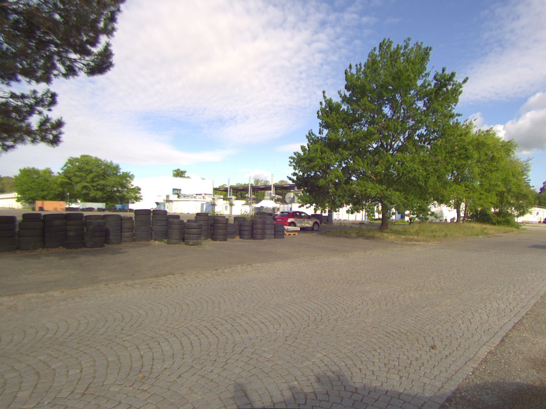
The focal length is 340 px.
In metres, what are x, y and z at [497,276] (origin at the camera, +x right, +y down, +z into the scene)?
(5.17, 1.60, 7.75)

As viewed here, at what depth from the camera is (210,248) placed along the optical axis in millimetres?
10978

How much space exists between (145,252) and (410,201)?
13.9 metres

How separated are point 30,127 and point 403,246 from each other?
13.3 m

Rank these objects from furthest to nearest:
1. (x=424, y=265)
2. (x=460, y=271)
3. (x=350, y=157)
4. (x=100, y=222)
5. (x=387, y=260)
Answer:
1. (x=350, y=157)
2. (x=100, y=222)
3. (x=387, y=260)
4. (x=424, y=265)
5. (x=460, y=271)

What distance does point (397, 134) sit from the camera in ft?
72.6

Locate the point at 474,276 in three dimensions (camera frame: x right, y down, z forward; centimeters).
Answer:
(460, 159, 767)

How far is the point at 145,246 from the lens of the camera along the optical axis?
11385 millimetres

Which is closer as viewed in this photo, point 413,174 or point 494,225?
point 413,174

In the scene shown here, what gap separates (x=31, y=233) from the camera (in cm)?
1099

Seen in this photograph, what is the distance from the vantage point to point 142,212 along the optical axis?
13825 mm

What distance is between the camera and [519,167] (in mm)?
38753

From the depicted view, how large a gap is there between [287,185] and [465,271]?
72.0 meters

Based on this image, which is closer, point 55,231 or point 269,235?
point 55,231

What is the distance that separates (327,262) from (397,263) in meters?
2.04

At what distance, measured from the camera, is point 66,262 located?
7.95 meters

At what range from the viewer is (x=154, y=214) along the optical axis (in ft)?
46.3

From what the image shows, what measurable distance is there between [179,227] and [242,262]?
5.24m

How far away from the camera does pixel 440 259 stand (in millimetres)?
10362

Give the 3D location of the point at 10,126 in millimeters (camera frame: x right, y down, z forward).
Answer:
(-5860, -1681, 7486)

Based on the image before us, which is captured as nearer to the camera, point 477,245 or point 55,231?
point 55,231

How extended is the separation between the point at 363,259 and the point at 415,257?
205 centimetres

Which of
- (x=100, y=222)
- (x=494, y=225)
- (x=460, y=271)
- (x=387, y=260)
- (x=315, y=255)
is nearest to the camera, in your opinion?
(x=460, y=271)
